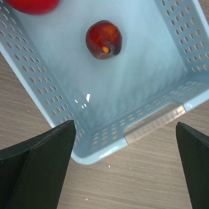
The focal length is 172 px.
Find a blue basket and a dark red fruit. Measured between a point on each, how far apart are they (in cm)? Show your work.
Blue basket: at (201, 48), depth ≈ 21.2 cm
Dark red fruit: at (103, 39), depth ≈ 21.5 cm
Gap across the image ≈ 12.3 cm
Depth gap = 21.5 − 21.2 = 0.3 cm
Total distance = √(gap across the image² + depth gap²) = √(12.3² + 0.3²) = 12.3 cm
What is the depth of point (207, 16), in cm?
26.8
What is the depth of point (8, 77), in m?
0.259
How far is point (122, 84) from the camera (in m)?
0.272
